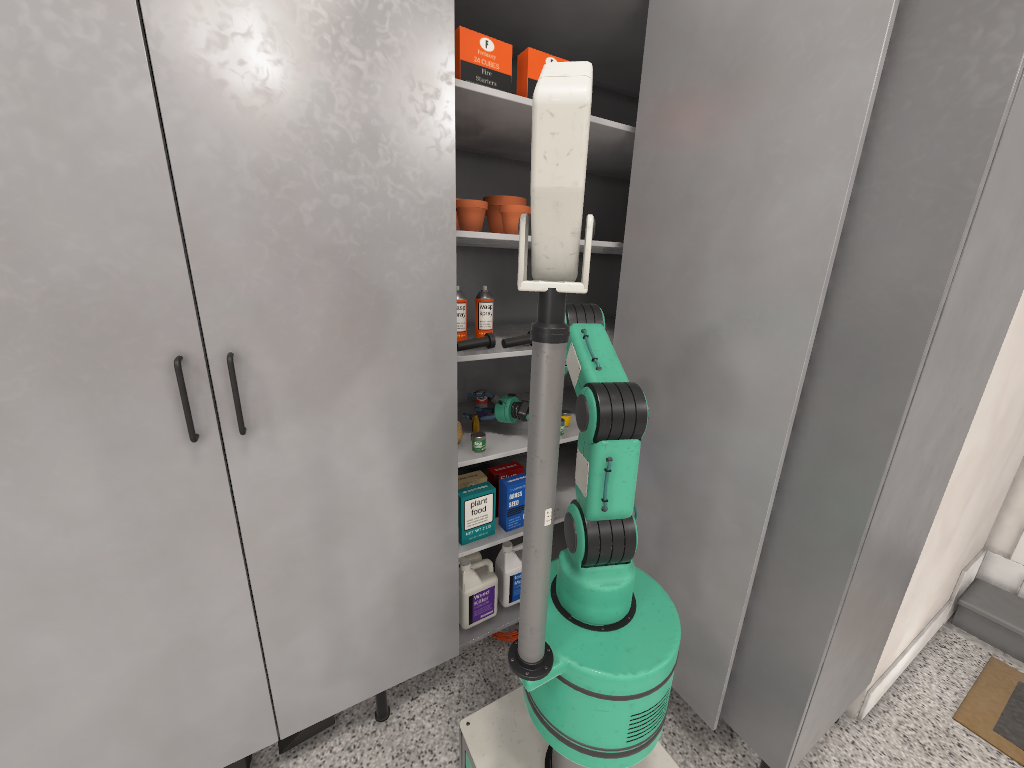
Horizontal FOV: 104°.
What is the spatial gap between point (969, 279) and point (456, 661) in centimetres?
200.9

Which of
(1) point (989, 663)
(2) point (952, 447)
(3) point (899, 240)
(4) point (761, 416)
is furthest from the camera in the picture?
(1) point (989, 663)

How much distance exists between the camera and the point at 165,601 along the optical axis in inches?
37.85

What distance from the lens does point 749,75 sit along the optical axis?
965 mm

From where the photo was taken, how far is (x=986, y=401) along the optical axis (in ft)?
3.945

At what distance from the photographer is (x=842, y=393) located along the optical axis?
3.044ft

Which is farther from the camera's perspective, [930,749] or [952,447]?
[930,749]

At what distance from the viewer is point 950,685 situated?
1.659 m

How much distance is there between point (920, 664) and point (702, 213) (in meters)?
2.202

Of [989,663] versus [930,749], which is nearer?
[930,749]

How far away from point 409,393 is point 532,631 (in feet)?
2.190

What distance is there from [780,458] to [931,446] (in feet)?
1.254

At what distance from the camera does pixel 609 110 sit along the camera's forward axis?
188.2 centimetres

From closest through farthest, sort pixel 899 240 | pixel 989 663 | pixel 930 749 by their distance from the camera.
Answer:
pixel 899 240
pixel 930 749
pixel 989 663

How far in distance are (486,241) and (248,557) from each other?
112.0 centimetres

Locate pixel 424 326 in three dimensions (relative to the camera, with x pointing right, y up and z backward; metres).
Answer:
(-0.241, 0.158, -1.100)

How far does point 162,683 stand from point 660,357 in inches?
63.84

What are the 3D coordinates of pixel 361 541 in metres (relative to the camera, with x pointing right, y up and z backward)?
(-0.443, -0.463, -1.177)

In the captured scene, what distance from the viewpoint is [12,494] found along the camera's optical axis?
0.779 m

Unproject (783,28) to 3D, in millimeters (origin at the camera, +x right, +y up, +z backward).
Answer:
(606, 793, -893)

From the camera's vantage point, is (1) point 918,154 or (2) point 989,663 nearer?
(1) point 918,154

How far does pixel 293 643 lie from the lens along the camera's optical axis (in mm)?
1155

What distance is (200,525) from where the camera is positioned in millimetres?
956
